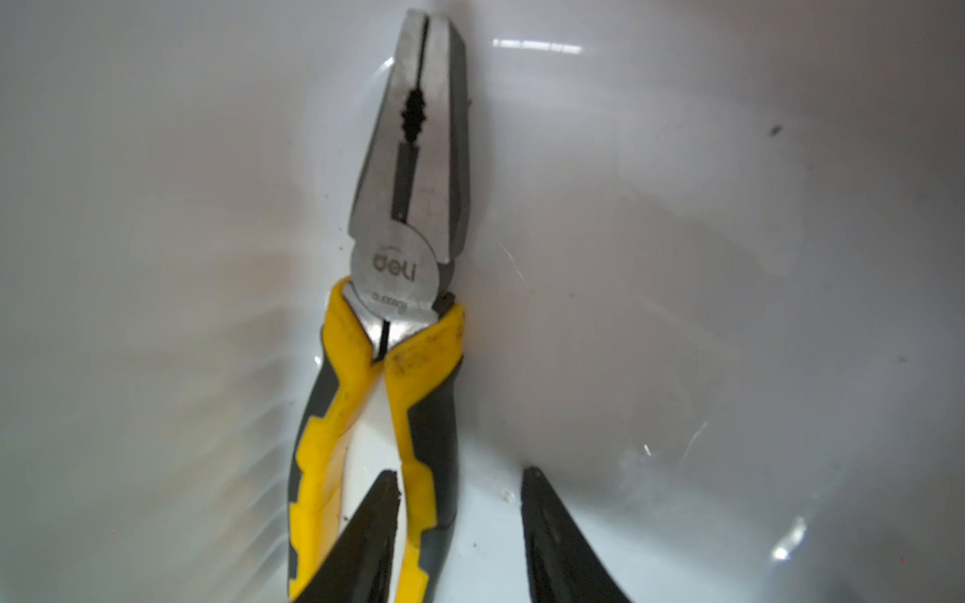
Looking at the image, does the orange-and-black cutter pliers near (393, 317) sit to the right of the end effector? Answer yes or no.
no
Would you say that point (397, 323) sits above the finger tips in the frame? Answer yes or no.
yes
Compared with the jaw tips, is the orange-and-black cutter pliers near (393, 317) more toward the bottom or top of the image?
top
